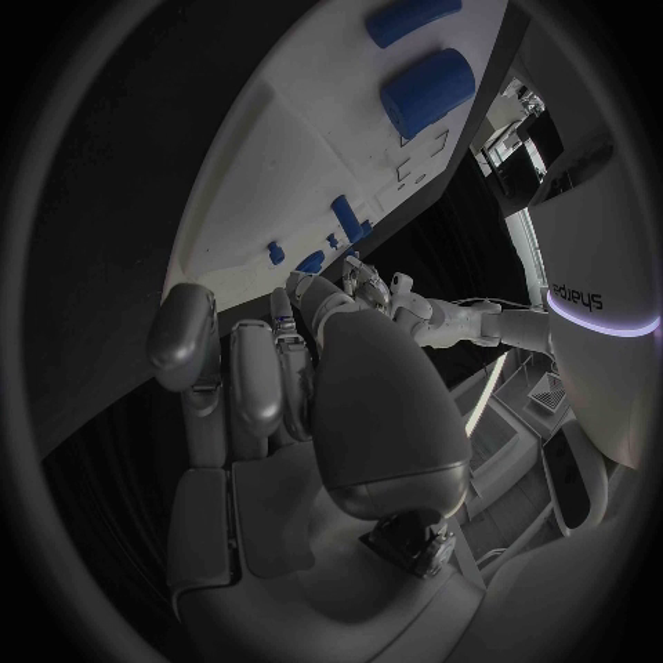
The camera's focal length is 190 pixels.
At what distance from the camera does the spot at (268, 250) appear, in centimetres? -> Roughly 16.6 centimetres from the viewpoint.
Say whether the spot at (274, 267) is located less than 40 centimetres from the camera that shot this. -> Yes.
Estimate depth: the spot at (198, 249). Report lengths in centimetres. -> It's roughly 9.6 centimetres from the lens.
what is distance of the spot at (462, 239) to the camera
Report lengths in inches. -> I'd estimate 46.1 inches.
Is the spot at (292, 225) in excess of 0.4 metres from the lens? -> No.
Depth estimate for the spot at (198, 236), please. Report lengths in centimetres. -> It's roughly 8.9 centimetres from the lens.
